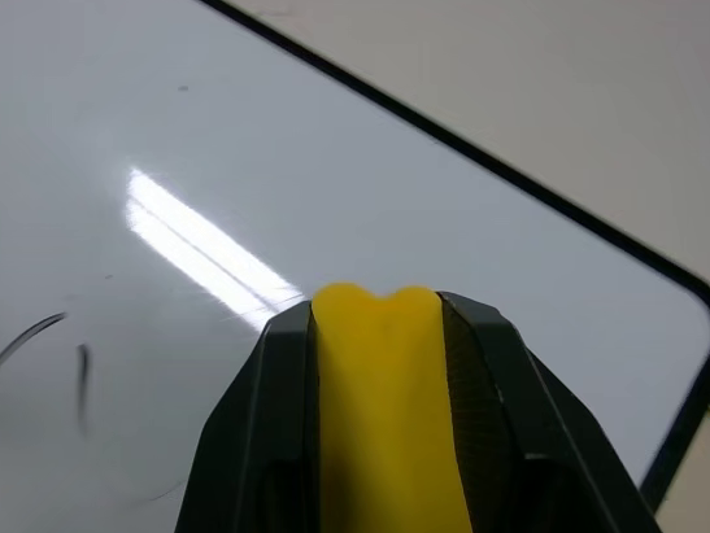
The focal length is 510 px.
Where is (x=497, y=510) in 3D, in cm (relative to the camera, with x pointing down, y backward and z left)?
(3.2, -6.8, -1.9)

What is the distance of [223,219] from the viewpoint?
0.434ft

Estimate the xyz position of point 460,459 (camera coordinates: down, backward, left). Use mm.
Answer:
(32, -85, -17)

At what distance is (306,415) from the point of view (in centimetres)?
6.6

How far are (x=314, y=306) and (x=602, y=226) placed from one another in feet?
0.27

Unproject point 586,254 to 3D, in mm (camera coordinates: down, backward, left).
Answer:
(-3, -132, -58)

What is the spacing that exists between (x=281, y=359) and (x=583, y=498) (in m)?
0.04

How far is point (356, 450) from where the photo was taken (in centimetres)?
8.7

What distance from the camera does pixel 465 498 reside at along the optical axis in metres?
0.08

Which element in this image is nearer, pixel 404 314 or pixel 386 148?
pixel 404 314

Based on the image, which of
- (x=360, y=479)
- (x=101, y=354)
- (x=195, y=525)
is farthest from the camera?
(x=101, y=354)

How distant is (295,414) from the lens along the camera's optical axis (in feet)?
0.21

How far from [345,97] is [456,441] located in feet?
0.34

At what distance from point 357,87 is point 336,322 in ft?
0.27

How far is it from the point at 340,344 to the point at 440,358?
0.02m

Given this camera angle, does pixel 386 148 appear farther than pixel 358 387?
Yes

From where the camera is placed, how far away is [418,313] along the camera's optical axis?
0.323 ft

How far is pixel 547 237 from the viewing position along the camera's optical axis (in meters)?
0.13

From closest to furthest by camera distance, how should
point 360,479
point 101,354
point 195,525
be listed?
point 195,525
point 360,479
point 101,354

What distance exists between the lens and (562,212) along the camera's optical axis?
137 mm

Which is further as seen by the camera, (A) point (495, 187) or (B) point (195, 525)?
(A) point (495, 187)

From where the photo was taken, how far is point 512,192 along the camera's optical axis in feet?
0.46

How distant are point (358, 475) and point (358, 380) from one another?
0.02 m
